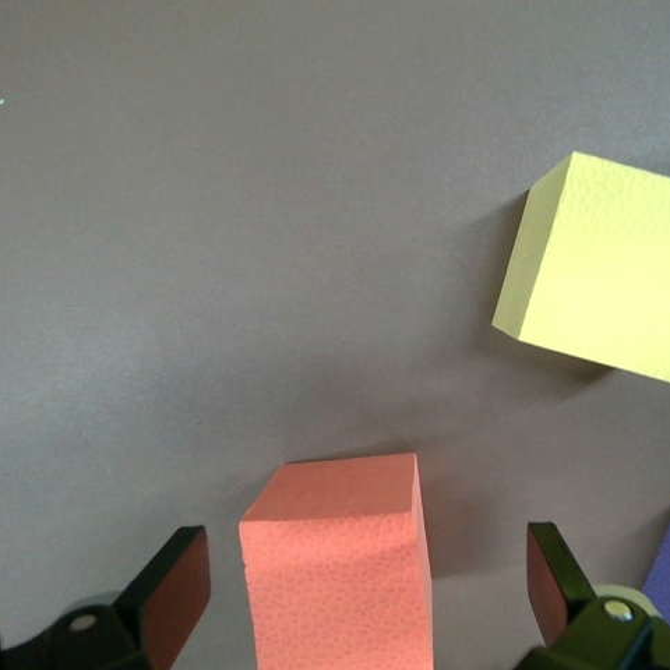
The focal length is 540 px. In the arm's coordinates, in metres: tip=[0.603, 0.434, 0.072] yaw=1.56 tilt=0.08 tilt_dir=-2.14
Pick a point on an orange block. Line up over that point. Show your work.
Orange block: at (338, 566)
Going straight down, the gripper lands at: (374, 511)
Gap right in the picture ≈ -0.012 m
Gap up in the picture ≈ -0.016 m
Picture right, in the arm's axes = (cos(yaw), sin(yaw)) = (cos(1.56), sin(1.56)) = (0.011, 1.000)
Picture up, in the arm's axes = (-sin(yaw), cos(yaw)) = (-1.000, 0.011)
Move = gap right * picture right + gap up * picture up = -0.012 * (0.011, 1.000) + (-0.016) * (-1.000, 0.011) = (0.016, -0.012) m
Goal = tip + move = (0.603, 0.434) + (0.016, -0.012) = (0.619, 0.422) m
Distance to move = sqrt(0.016^2 + (-0.012)^2) = 0.02000 m
Lined up to begin with (within 0.02 m)? 0.02000 >= 0.02, so no
